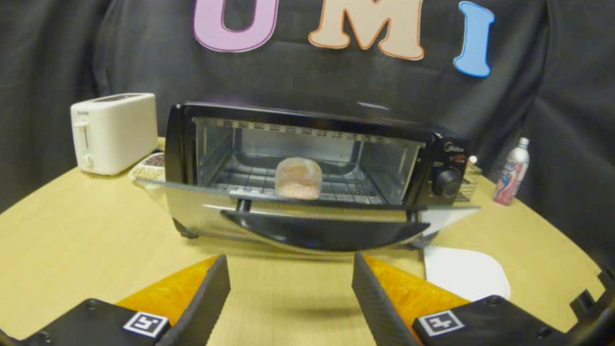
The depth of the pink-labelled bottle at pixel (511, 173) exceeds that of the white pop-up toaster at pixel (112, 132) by 12 centimeters.
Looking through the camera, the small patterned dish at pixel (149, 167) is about 46 centimeters away.
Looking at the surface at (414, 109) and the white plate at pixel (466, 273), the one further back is the surface at (414, 109).
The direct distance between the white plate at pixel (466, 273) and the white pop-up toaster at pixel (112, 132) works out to 65 centimeters.
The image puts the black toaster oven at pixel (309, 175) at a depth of 30 centimeters.
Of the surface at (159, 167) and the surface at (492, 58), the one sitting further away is the surface at (492, 58).
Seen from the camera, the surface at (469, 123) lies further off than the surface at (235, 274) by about 47 centimeters.
